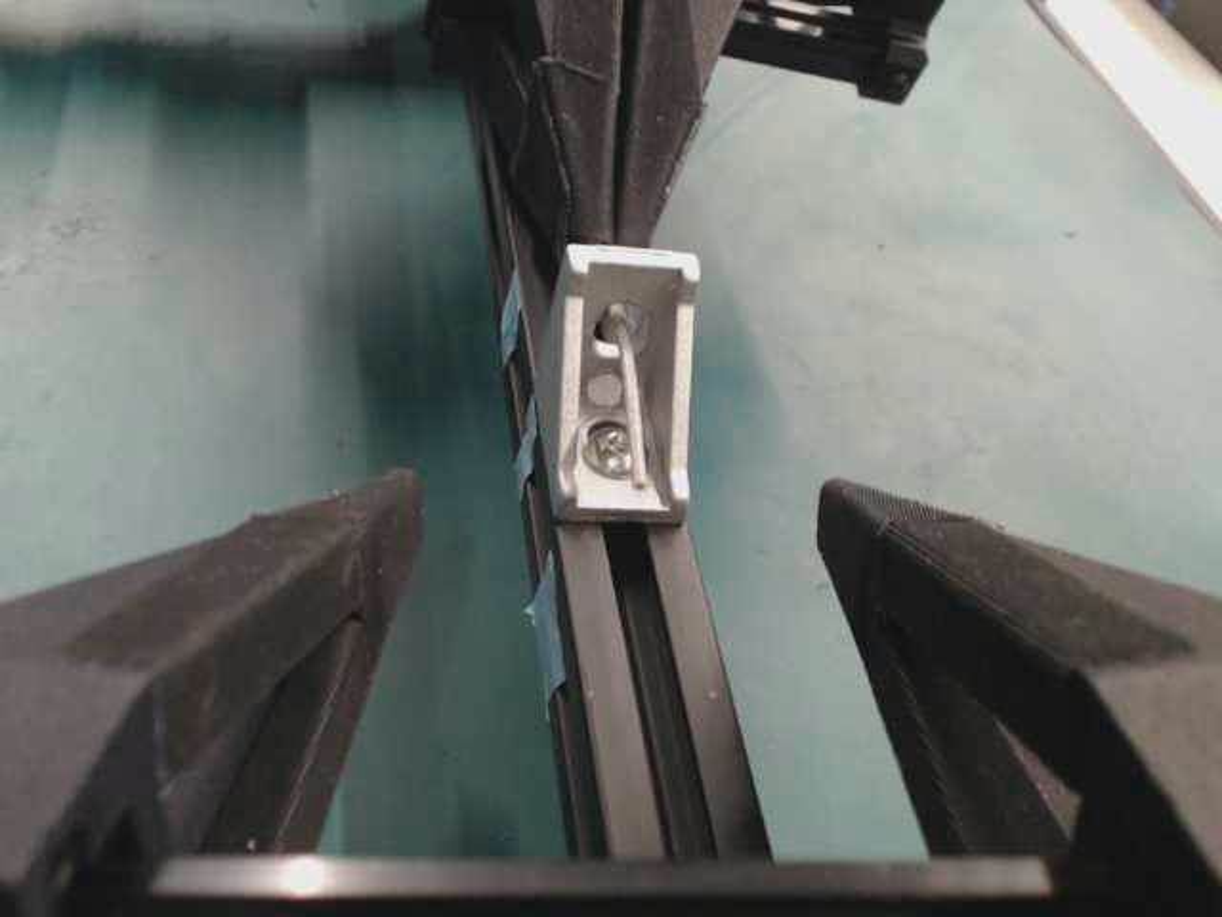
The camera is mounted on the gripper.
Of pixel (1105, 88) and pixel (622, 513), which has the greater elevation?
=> pixel (622, 513)
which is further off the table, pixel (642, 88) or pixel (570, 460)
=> pixel (642, 88)
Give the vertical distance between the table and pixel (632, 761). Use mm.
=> 35
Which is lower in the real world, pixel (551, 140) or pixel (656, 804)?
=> pixel (656, 804)
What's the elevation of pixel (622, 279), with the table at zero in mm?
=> 59
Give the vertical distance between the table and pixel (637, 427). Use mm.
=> 42
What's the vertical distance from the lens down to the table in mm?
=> 161
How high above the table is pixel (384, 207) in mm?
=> 0
